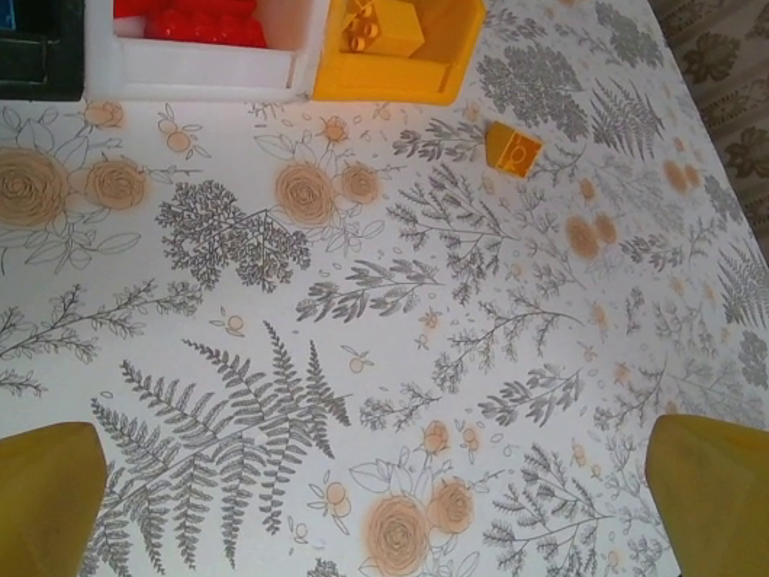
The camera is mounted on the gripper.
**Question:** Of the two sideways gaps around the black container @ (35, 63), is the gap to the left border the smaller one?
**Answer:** yes

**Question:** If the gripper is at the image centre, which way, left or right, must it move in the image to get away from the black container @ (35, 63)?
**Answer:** right

